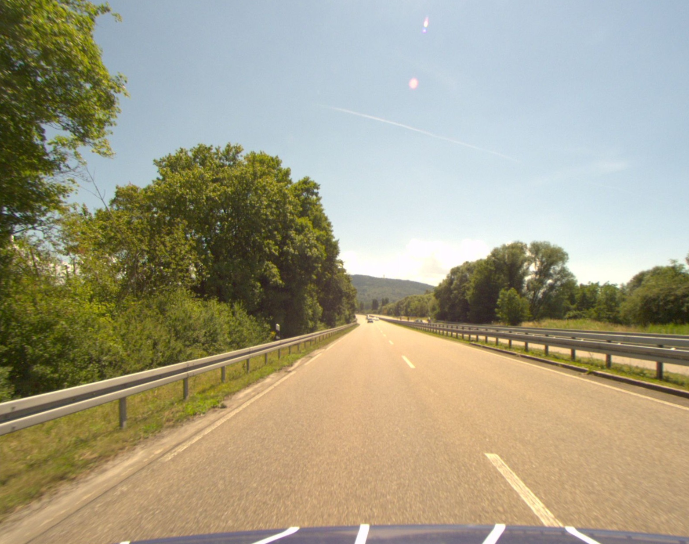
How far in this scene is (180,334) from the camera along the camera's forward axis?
14.0m

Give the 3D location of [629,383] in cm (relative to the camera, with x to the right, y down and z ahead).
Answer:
(625, 242, 819)

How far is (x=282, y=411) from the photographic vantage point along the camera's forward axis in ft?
23.5

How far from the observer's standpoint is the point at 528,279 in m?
74.5

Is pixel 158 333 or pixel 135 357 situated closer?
pixel 135 357

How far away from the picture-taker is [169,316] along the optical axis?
582 inches

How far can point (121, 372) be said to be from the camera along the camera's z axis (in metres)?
10.2

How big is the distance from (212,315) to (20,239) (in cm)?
857

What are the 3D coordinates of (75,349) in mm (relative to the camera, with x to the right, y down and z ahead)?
(-5640, 1671, 8603)

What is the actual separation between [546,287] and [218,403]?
77488mm

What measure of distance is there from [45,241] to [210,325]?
682cm

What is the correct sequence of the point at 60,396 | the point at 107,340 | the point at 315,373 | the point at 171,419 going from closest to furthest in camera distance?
the point at 171,419
the point at 60,396
the point at 107,340
the point at 315,373

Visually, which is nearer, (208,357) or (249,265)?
(208,357)

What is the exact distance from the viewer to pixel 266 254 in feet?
88.1

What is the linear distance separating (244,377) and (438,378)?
5.38m

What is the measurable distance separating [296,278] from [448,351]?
1356 cm

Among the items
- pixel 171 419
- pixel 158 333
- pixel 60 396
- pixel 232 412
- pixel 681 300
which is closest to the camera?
pixel 171 419

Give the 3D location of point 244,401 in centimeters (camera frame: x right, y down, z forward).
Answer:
(-209, 273, 821)

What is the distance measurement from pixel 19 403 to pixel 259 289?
700 inches

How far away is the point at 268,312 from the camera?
27427mm

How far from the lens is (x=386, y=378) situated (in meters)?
10.8

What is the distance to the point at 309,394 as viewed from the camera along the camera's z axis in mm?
8759

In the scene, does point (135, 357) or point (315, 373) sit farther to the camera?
point (315, 373)
